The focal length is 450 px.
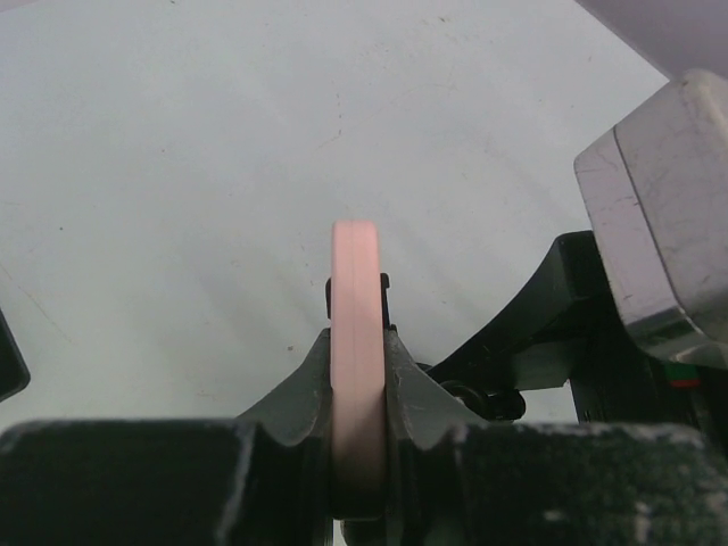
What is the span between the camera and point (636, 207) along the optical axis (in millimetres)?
75

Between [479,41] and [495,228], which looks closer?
[495,228]

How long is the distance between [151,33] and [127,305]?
29.3cm

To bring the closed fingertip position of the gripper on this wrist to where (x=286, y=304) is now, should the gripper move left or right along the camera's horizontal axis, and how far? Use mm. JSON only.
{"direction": "left", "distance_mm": 64}

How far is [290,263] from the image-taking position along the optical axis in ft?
1.219

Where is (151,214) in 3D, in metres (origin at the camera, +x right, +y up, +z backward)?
(-0.183, 0.053, -0.375)

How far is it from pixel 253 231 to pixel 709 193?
1.144 ft

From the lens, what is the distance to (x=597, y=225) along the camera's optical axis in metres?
0.082

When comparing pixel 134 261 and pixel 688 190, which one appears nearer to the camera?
pixel 688 190

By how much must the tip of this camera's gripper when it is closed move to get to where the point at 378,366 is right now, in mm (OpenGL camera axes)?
(4, -2, 51)

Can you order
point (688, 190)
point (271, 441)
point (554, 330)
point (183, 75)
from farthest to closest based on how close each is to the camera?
point (183, 75)
point (554, 330)
point (688, 190)
point (271, 441)

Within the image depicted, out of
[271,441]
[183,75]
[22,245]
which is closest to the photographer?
[271,441]

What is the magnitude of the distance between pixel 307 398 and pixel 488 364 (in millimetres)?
95

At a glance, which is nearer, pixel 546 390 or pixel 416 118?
pixel 546 390

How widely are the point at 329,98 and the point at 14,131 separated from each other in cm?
28.4

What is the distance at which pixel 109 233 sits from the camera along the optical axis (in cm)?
36.4

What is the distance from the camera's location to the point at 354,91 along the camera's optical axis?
0.449 meters

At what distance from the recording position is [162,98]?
1.380ft

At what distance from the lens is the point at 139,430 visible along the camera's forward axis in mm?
34

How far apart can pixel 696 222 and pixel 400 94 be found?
42.7cm

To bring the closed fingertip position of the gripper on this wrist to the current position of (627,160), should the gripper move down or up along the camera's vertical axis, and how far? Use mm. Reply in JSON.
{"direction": "up", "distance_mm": 38}

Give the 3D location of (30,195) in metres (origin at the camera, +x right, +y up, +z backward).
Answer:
(-0.284, 0.069, -0.370)

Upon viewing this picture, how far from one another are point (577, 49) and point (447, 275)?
34.1 centimetres

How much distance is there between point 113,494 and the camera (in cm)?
3.1

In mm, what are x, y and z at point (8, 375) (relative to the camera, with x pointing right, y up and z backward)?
(-254, -70, -311)

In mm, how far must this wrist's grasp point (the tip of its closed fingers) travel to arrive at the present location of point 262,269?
235

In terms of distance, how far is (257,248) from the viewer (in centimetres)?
37.3
